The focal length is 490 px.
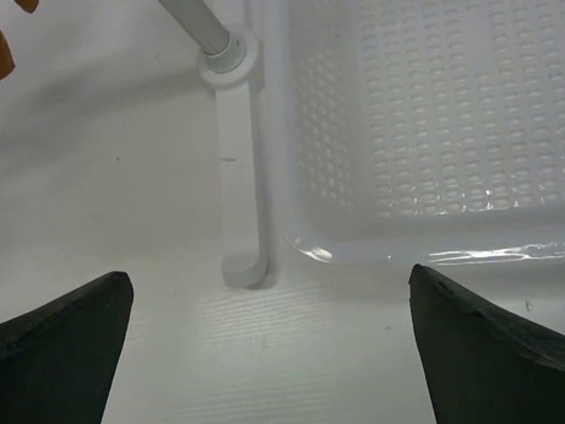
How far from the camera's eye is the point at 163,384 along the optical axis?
0.373m

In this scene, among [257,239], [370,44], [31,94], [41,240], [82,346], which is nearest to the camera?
[82,346]

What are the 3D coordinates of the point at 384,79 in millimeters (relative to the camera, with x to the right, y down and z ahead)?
(80, -105, 383)

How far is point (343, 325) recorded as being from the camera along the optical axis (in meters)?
0.349

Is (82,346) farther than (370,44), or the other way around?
(370,44)

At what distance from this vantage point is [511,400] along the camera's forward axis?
8.2 centimetres

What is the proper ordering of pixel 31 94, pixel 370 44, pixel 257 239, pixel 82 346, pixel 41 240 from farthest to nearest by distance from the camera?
1. pixel 31 94
2. pixel 41 240
3. pixel 370 44
4. pixel 257 239
5. pixel 82 346

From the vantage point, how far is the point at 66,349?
4.16 inches

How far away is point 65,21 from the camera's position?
49.0 centimetres

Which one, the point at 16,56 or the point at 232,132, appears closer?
the point at 232,132

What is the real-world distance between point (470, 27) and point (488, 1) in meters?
0.026

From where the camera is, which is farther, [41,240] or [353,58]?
[41,240]

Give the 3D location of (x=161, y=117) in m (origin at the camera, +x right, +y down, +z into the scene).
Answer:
(-0.108, -0.085, 0.433)

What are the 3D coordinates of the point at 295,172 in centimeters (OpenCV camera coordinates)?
(0.8, -2.3, 28.4)

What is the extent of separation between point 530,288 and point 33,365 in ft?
1.038

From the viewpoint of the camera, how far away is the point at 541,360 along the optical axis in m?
0.076

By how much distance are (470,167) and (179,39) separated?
28.0 centimetres

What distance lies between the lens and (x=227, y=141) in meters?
0.389

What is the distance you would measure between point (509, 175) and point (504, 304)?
91mm

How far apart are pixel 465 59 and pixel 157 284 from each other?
30.1 centimetres

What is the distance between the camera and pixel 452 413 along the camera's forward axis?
0.111 meters

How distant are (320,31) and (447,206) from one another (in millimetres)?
157

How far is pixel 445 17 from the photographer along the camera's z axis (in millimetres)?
382
